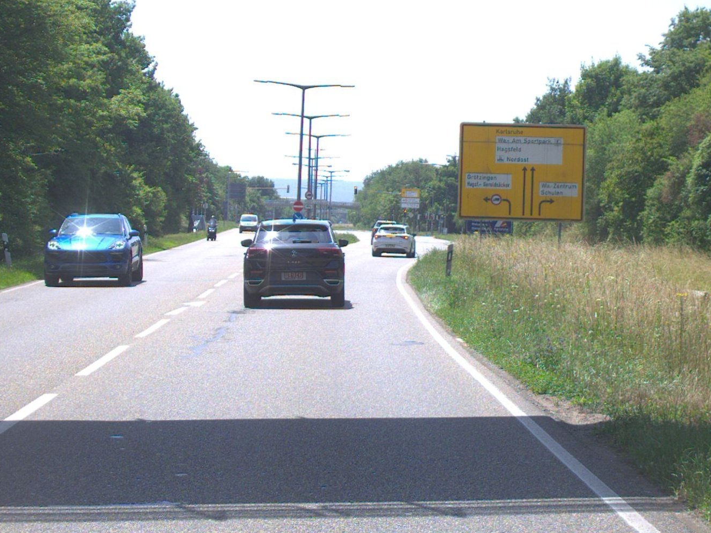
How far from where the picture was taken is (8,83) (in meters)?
50.6

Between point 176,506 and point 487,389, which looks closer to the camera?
point 176,506

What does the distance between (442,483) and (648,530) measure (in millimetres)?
1762

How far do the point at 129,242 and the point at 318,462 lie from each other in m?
31.0

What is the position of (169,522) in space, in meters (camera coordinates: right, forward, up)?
(-0.94, 9.27, -1.28)

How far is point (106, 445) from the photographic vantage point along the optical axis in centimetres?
1221

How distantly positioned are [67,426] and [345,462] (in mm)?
2647

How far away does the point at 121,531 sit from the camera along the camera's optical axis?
29.3 feet

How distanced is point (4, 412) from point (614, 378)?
20.0ft

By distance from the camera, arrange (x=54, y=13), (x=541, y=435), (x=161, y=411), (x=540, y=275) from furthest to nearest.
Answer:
(x=54, y=13), (x=540, y=275), (x=161, y=411), (x=541, y=435)

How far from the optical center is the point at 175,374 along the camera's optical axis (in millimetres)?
17917

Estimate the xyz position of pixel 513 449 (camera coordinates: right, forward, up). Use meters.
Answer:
(1.05, 12.30, -1.21)

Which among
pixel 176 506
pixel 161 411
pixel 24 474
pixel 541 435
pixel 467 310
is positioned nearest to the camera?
pixel 176 506

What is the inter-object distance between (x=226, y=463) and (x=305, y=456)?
2.06 ft

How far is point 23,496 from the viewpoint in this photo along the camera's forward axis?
9972mm

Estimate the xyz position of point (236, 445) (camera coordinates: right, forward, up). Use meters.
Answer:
(-0.80, 12.37, -1.19)

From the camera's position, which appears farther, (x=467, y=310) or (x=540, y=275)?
(x=540, y=275)

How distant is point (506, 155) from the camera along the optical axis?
5974cm

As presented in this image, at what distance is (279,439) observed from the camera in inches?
499

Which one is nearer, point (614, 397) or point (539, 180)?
point (614, 397)

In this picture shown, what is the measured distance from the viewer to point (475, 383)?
680 inches

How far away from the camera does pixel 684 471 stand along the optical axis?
34.0 ft

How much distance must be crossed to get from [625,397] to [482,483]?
19.0ft
